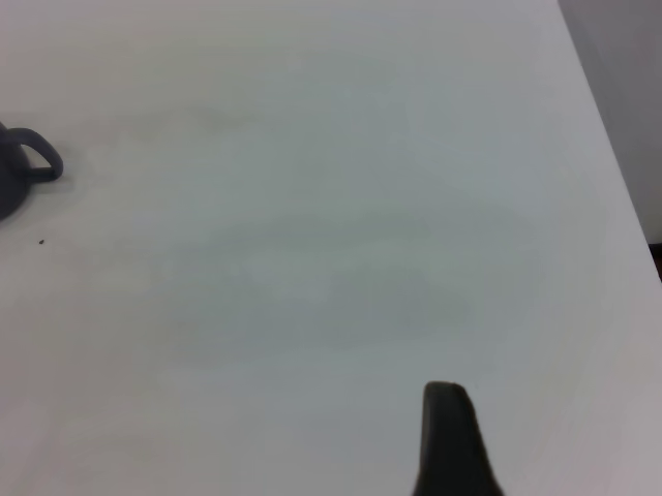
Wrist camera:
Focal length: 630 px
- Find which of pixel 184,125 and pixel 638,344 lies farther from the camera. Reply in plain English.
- Between pixel 184,125 and pixel 638,344, the one lying at greater depth is pixel 184,125.
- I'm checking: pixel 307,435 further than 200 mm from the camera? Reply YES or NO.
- YES
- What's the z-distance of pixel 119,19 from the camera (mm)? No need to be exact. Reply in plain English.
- Along the camera's viewing axis, pixel 119,19 is 681 mm out.
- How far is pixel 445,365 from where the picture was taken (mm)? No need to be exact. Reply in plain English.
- In this image, the depth of pixel 445,365 is roughly 489 mm.
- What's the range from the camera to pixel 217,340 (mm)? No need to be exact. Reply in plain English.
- The image puts pixel 217,340 at a depth of 501 mm.
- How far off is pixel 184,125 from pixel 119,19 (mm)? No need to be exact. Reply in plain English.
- Pixel 119,19 and pixel 184,125 sit about 169 mm from each other.
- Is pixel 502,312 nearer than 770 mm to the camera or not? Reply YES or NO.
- YES
